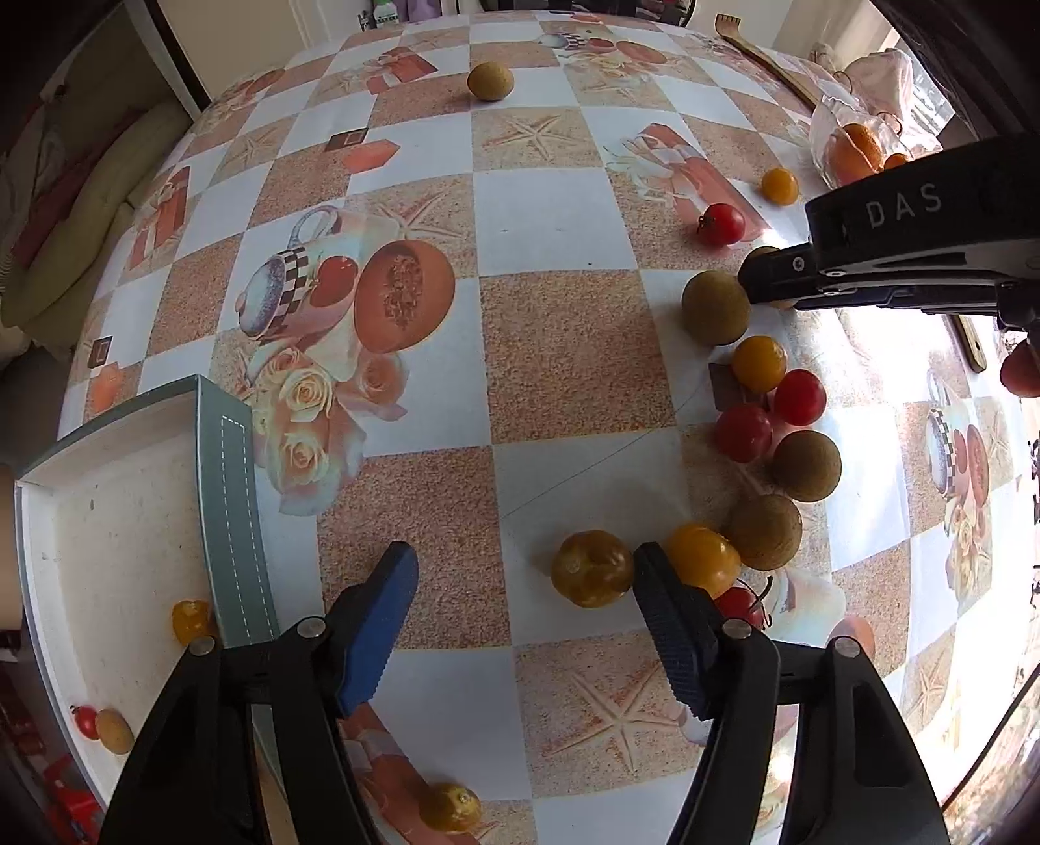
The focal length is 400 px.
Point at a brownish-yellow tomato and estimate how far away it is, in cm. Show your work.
Location: (593, 567)
Edge pixels: (552, 569), (634, 569)
Size in pixels = 634 − 552 = 82 px
True size ≈ 2.3 cm
Depth = focal length × true size / size in pixels = 400 × 2.3 / 82 = 11.2 cm
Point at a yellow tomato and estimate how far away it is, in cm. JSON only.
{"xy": [702, 556], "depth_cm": 10.3}
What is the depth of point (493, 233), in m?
0.149
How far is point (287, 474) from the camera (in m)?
0.128
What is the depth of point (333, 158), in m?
0.164
